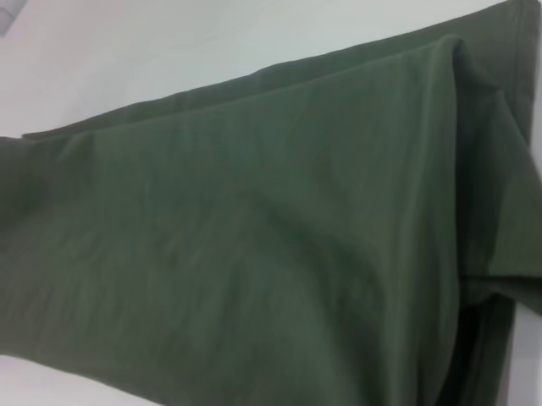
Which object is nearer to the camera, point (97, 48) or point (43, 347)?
point (43, 347)

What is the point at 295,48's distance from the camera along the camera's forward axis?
15.26 inches

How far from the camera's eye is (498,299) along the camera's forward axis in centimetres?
21.4

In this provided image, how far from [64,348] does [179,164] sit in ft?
0.49

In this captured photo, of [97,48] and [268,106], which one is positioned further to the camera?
[97,48]

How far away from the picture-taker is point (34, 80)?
0.68 meters

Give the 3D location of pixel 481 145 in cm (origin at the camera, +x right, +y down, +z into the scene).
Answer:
(9.9, -2.9, 24.8)

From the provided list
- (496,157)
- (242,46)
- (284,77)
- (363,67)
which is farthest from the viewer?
(242,46)

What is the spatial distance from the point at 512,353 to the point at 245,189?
0.18 m

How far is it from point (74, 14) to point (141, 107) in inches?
14.36

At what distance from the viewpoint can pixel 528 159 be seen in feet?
0.77

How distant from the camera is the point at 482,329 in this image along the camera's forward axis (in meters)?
0.21

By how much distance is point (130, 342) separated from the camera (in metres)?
0.32

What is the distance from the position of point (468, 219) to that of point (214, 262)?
0.486ft

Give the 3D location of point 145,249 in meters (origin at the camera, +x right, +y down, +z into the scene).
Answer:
(-0.090, 0.031, 0.355)

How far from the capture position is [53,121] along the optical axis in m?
0.57

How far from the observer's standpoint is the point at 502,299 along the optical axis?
213 mm

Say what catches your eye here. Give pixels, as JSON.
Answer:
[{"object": "shirt", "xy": [254, 254]}]
